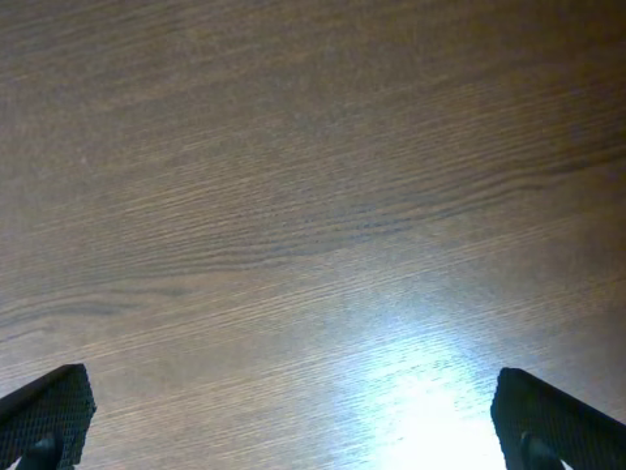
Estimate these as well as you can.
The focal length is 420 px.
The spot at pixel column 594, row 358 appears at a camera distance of 32.8 centimetres.
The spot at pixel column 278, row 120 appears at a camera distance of 28.8 centimetres.
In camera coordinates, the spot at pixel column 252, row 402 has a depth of 30.6 centimetres.
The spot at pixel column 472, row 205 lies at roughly 30.8 centimetres from the camera.
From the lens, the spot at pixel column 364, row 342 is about 30.9 centimetres away.
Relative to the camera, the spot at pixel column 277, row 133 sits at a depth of 28.9 centimetres.
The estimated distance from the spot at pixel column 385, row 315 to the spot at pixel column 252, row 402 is 11.6 centimetres.
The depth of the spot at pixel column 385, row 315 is 30.9 centimetres.
